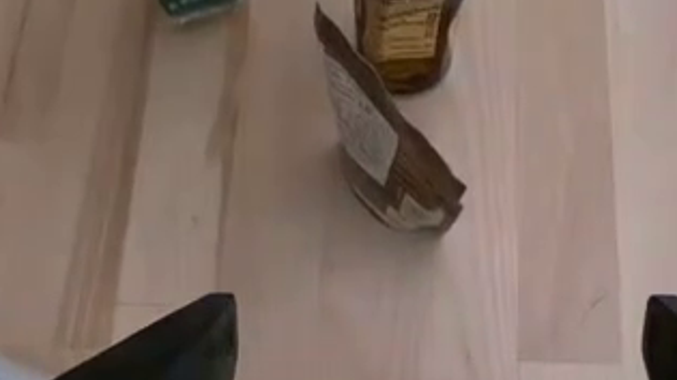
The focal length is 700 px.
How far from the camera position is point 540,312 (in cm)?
31.6

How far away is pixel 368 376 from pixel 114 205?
0.483 feet

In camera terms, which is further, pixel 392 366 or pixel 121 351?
pixel 392 366

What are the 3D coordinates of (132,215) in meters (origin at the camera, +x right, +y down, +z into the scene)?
(-0.099, 0.013, 0.341)

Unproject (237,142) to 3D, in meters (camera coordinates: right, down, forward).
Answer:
(-0.050, -0.023, 0.349)

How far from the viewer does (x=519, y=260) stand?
324 mm

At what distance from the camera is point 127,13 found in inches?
14.73

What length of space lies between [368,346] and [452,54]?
0.504 feet

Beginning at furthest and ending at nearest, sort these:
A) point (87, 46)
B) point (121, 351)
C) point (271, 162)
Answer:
point (87, 46) → point (271, 162) → point (121, 351)

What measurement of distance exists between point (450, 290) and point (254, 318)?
92mm

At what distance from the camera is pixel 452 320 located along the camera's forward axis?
1.042ft

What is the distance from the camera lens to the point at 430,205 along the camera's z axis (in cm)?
27.0

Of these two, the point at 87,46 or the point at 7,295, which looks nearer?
the point at 7,295

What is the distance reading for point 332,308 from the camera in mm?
322

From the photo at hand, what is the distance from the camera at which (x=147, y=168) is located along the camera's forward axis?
0.35 meters

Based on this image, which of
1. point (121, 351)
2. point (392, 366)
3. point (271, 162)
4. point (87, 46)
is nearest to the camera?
point (121, 351)

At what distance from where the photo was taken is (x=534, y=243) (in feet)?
1.07

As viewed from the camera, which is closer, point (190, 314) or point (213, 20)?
point (190, 314)

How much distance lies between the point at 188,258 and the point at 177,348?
0.840ft

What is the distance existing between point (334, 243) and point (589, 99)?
0.485 ft

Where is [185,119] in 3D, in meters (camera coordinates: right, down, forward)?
(-0.076, -0.035, 0.355)

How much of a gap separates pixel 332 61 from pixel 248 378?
15.4 cm

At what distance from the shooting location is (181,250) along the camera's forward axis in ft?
1.10
